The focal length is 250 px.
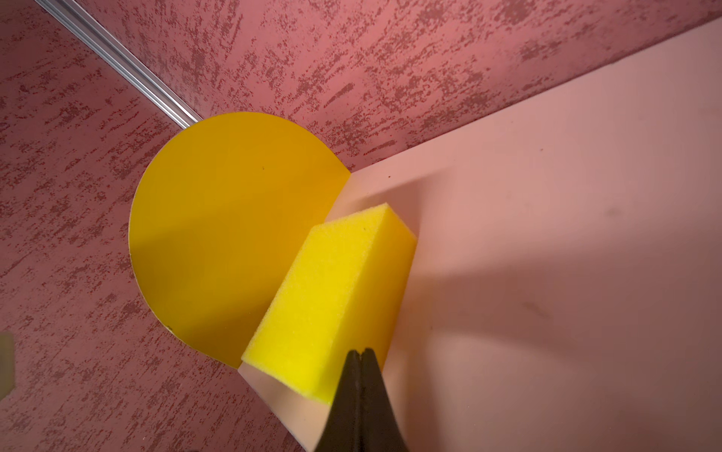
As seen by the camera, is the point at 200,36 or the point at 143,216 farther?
the point at 200,36

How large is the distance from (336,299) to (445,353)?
0.05 metres

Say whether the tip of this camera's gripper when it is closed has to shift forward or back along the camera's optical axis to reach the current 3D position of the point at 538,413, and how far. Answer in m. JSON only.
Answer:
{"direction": "back", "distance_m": 0.025}

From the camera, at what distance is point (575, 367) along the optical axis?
70 mm

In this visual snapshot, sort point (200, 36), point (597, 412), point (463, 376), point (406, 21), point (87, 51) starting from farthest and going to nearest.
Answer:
1. point (87, 51)
2. point (200, 36)
3. point (406, 21)
4. point (463, 376)
5. point (597, 412)

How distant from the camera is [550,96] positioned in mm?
141

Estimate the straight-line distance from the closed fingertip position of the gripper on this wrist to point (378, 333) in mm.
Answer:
21

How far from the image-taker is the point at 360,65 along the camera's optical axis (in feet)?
0.94

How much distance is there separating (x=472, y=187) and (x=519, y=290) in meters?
0.06

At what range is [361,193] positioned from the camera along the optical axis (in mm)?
235

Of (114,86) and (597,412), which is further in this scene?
(114,86)

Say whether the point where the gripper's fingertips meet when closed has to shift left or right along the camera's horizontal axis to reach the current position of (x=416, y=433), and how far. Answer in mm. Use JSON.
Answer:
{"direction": "right", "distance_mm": 22}

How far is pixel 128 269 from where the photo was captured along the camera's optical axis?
0.46 metres

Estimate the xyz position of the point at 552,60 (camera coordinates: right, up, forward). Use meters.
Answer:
(0.162, 0.122, 0.209)

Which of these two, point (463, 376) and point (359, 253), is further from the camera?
point (359, 253)

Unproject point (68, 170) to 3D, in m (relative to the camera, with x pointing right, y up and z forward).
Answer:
(-0.489, 0.077, 0.431)

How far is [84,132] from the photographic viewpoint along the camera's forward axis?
0.45 m

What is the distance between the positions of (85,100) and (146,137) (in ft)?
0.32

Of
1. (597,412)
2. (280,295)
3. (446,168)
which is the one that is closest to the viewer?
(597,412)

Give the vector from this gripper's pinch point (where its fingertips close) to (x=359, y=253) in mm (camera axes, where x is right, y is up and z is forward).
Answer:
(3, 36, 24)

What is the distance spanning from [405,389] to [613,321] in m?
0.07

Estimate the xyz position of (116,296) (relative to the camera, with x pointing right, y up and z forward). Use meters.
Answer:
(-0.426, -0.128, 0.449)

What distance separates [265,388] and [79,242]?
498 millimetres

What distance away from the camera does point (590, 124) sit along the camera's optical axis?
113 mm

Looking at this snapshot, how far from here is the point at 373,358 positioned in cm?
8.7

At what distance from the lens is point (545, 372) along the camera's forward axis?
7.4cm

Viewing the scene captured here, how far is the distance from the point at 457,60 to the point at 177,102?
546 mm
